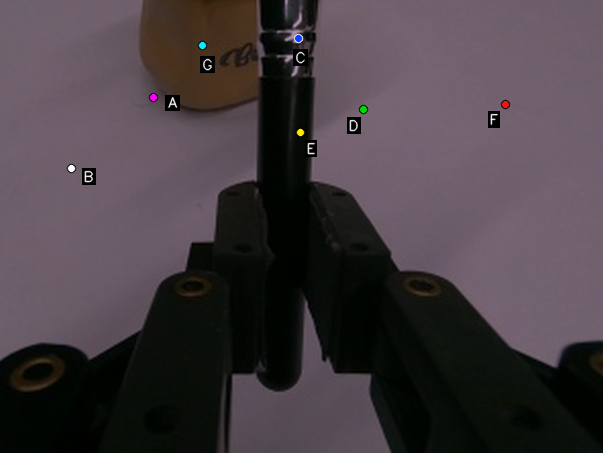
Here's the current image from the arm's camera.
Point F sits 23 cm from the camera.
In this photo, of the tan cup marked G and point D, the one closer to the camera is the tan cup marked G.
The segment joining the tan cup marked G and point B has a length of 8 cm.
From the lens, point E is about 9 cm away.
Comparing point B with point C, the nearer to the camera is point C.
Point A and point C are 15 cm apart.
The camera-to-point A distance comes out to 21 cm.
